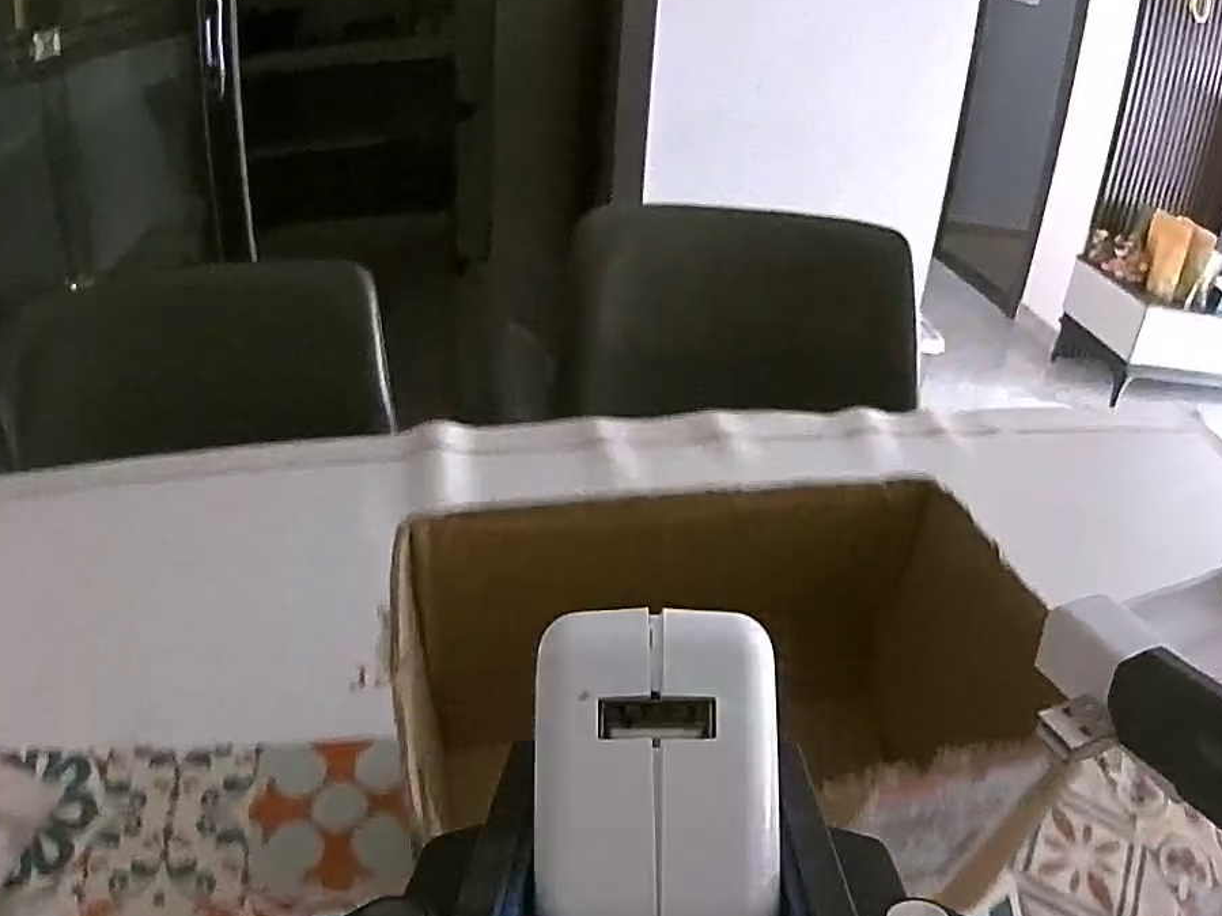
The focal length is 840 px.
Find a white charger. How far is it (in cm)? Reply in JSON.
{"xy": [658, 787], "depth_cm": 9.2}
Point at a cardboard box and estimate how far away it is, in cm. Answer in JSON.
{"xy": [900, 621], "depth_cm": 39.1}
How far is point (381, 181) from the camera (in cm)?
286.7
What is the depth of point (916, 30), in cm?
125.4
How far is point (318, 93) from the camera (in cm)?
257.6
